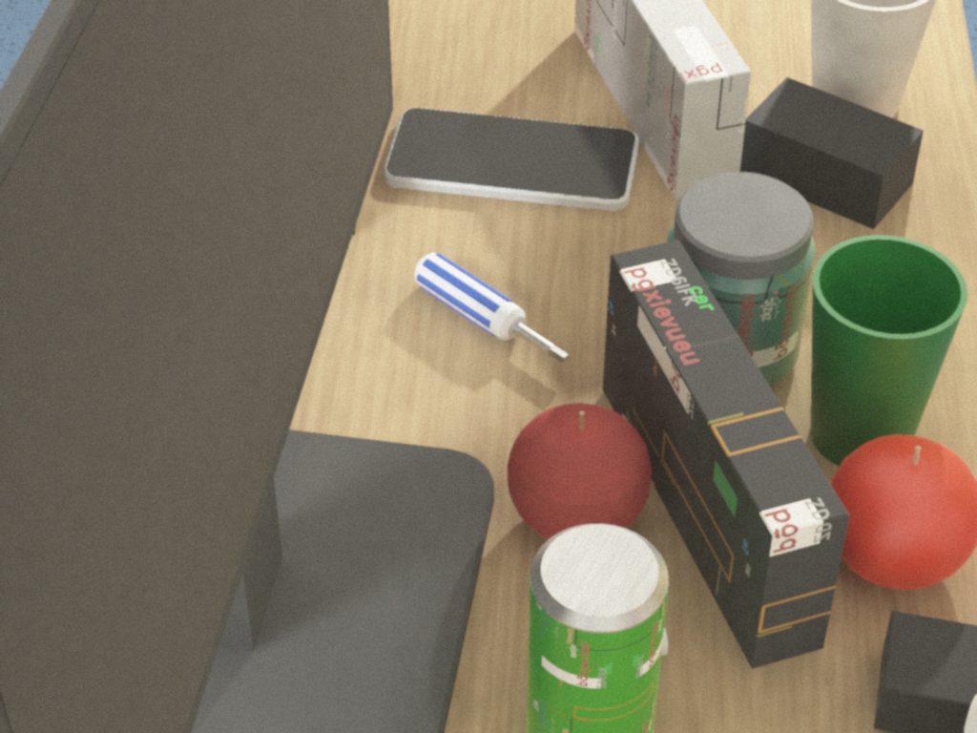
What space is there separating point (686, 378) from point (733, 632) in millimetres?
119

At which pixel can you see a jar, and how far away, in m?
[752,260], 0.939 m

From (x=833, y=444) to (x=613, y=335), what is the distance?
0.120 m

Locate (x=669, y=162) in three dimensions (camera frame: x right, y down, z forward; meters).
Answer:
(0.102, -0.115, 1.109)

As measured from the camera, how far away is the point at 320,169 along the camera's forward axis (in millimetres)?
851

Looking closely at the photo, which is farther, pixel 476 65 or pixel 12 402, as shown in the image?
pixel 476 65

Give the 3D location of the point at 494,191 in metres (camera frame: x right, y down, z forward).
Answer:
(0.004, -0.099, 1.109)

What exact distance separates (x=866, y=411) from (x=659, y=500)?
10.8 centimetres

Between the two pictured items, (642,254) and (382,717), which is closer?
(382,717)

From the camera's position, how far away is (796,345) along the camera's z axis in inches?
39.26

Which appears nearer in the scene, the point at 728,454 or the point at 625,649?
the point at 625,649

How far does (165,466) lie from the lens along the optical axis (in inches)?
26.05

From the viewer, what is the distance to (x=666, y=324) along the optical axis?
2.972 ft

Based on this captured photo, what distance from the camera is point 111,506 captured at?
606 millimetres

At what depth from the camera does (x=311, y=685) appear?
0.864 meters

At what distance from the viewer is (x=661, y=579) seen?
0.749 metres

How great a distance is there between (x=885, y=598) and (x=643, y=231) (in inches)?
10.92

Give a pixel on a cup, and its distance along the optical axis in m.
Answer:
(868, 364), 0.905 m

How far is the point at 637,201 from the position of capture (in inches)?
43.82
